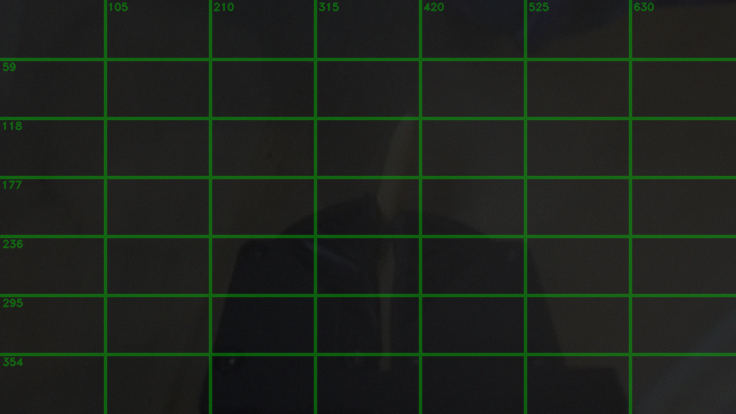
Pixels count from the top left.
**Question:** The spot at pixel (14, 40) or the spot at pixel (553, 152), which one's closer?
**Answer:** spot at pixel (14, 40)

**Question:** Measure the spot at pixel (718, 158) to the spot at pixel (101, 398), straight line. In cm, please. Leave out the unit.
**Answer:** 31.8

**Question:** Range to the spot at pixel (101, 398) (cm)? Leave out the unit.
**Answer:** 25.9

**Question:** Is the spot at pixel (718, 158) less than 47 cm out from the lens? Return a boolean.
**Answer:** true

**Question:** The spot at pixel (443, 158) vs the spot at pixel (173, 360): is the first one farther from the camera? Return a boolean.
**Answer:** false

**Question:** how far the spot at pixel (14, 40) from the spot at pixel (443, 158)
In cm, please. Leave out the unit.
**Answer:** 16.6

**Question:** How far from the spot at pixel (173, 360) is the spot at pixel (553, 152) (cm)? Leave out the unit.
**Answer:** 20.5

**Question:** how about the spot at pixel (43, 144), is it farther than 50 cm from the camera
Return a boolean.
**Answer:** false

